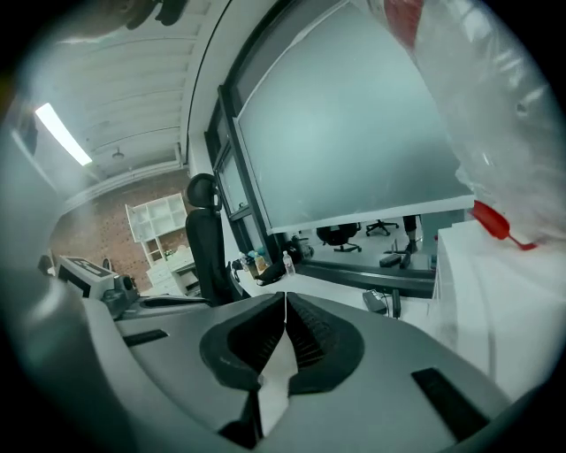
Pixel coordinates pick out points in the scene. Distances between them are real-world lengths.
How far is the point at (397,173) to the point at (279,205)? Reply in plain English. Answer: Somewhere around 33.8 inches.
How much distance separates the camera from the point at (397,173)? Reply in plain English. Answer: I'd estimate 17.8 inches.
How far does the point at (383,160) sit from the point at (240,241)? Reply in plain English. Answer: ~79.2 inches
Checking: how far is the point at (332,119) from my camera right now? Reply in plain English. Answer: About 22.2 inches.
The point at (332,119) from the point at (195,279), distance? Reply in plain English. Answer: About 125.7 inches, straight-line.
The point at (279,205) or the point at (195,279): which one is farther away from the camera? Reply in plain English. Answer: It would be the point at (195,279).
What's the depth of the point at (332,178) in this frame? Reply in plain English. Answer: Estimated at 27.3 inches.
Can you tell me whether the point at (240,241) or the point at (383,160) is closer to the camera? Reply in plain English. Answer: the point at (383,160)
